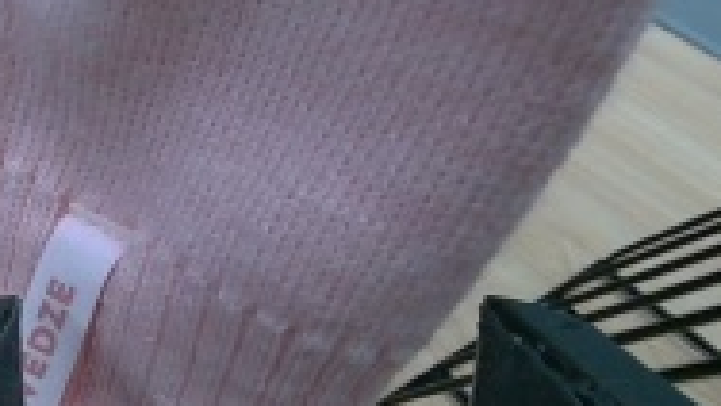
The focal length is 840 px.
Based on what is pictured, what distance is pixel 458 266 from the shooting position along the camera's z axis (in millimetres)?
112

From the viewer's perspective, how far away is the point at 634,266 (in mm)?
372

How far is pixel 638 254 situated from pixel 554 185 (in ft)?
0.159

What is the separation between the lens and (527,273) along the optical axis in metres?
0.360

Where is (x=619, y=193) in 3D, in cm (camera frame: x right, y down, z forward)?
(11.1, -0.3, 40.5)

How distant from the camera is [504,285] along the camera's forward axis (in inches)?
13.91

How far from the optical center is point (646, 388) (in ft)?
0.276

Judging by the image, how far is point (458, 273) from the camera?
10.9 cm

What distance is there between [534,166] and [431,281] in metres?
0.020

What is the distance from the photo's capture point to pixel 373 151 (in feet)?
0.382

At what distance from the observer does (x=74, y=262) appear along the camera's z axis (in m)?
0.129

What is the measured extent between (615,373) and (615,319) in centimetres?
27.5

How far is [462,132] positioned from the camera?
0.375ft

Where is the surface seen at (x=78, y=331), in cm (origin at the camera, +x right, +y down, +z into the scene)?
(-4.6, 2.1, 13.0)

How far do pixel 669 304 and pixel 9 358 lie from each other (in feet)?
1.047

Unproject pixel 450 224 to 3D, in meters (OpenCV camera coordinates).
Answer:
(0.012, 0.003, 0.118)

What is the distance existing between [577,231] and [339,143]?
0.928 ft
